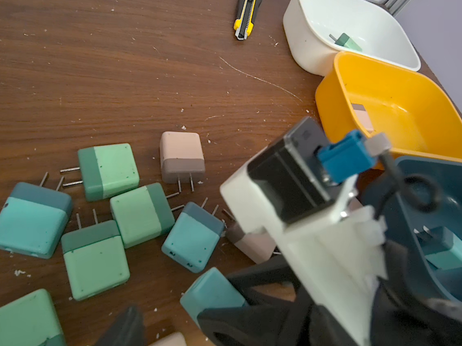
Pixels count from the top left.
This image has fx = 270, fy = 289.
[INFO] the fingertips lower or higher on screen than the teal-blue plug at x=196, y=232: lower
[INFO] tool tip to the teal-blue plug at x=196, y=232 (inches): 5.8
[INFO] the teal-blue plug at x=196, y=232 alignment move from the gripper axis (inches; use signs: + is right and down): (-0.9, 3.1)
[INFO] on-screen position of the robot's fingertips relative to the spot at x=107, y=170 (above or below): below
